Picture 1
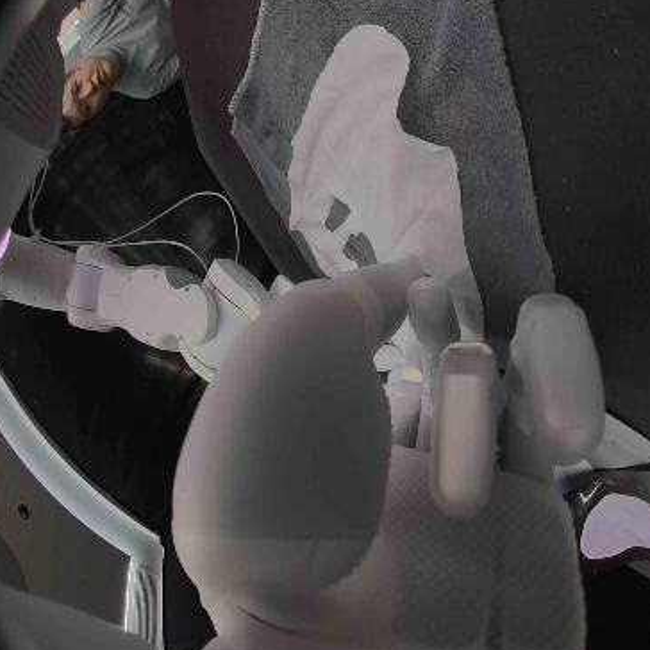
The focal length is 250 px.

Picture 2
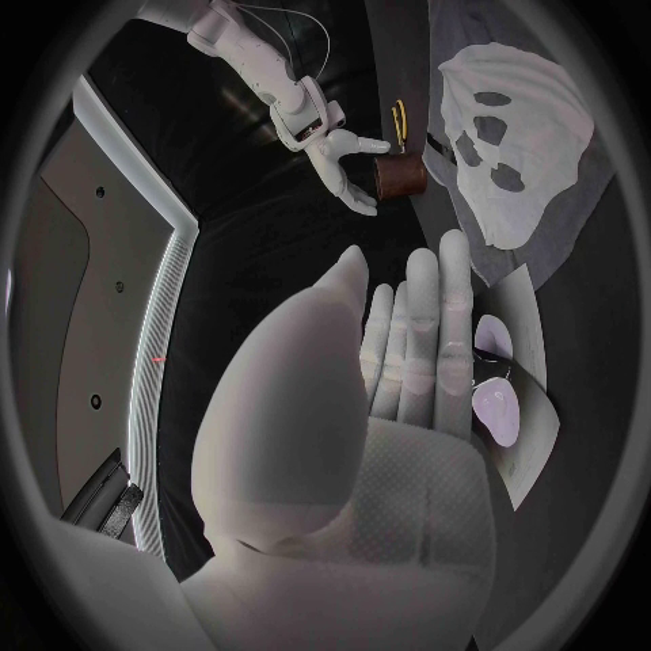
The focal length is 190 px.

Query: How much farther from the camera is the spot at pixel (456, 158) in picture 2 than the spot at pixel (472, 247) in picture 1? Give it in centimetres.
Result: 8.8
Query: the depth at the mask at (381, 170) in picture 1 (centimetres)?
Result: 11.9
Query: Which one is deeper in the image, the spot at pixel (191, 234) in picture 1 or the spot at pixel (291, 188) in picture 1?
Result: spot at pixel (191, 234) in picture 1
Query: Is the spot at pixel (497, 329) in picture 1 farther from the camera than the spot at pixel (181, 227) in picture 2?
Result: no
